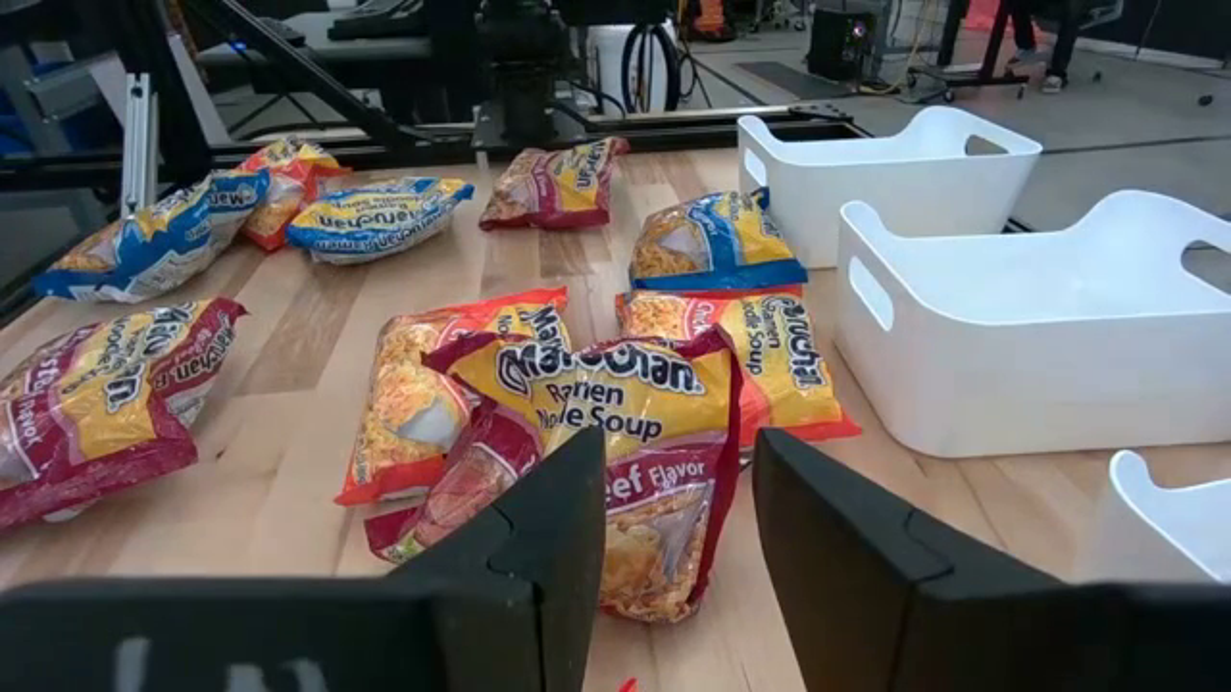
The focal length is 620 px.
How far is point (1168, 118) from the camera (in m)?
3.526
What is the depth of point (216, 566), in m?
0.251
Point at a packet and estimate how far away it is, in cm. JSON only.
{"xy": [712, 247], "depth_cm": 40.3}
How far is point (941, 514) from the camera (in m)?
0.272
